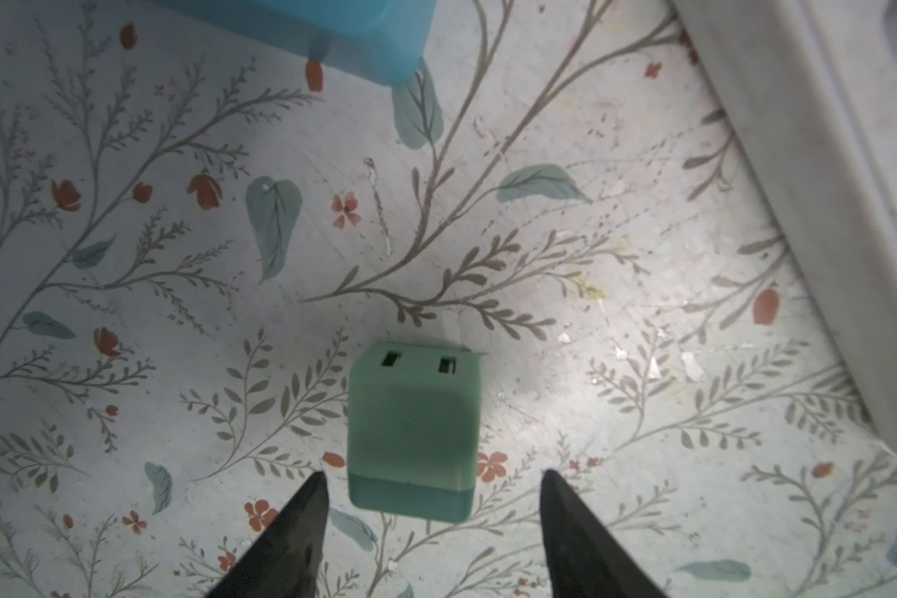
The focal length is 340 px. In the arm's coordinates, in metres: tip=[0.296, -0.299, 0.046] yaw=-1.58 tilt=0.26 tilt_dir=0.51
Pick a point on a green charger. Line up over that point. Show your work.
Green charger: pixel (414, 387)
Spot straight below the gripper: (433, 476)
Offset right in the image ≈ -0.006 m
Offset up in the image ≈ 0.026 m
Image right, in the arm's axes = (cos(yaw), sin(yaw)) = (cos(-1.58), sin(-1.58)) = (-0.009, -1.000)
Image up, in the arm's axes = (-sin(yaw), cos(yaw)) = (1.000, -0.009)
Move = offset right · image right + offset up · image up = -0.006 · (-0.009, -1.000) + 0.026 · (1.000, -0.009) = (0.026, 0.006) m
Goal = tip + move = (0.296, -0.299) + (0.026, 0.006) = (0.322, -0.293) m
Distance to move = √(0.026² + 0.006²) = 0.027 m
Lined up to begin with (within 0.02 m)? 0.027 ≥ 0.02, so no
